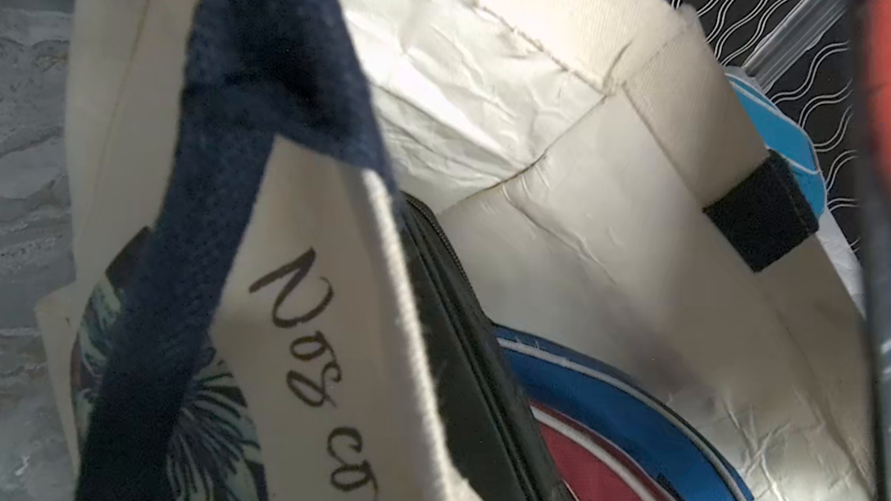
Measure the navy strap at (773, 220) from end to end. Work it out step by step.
Physical span ≈ 2.9 cm
Edges: (742, 182), (794, 246)
Span in pixels = √((794 − 742)² + (246 − 182)²) = 82 px
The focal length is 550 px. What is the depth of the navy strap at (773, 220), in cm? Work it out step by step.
Distance from the camera = focal length × physical span / span in pixels = 550 × 2.9 / 82 = 19.5 cm
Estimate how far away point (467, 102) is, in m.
0.180
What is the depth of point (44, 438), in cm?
25.7
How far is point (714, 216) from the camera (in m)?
0.202
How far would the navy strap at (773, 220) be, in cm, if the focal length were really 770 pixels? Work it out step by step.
Distance from the camera = focal length × physical span / span in pixels = 770 × 2.9 / 82 = 27.2 cm
